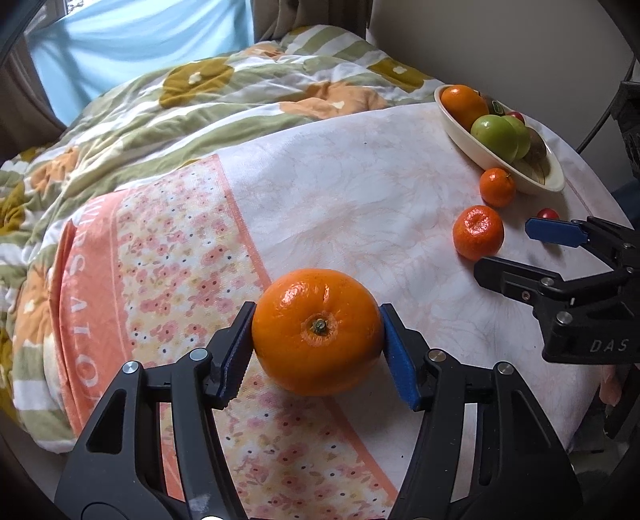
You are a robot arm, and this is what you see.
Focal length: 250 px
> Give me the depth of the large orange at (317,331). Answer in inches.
3.2 inches.
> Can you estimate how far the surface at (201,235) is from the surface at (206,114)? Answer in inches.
20.7 inches.
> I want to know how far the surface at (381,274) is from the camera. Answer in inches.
5.9 inches.
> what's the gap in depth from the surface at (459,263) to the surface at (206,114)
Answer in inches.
14.2 inches.
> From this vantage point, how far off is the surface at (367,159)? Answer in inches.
7.9 inches.
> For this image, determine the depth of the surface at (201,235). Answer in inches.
6.2 inches.
